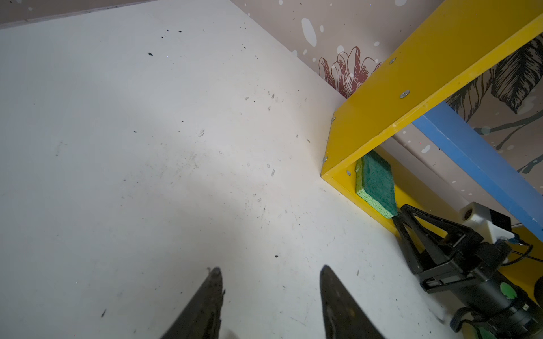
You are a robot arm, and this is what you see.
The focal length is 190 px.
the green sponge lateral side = Right.
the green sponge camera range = 13 inches.
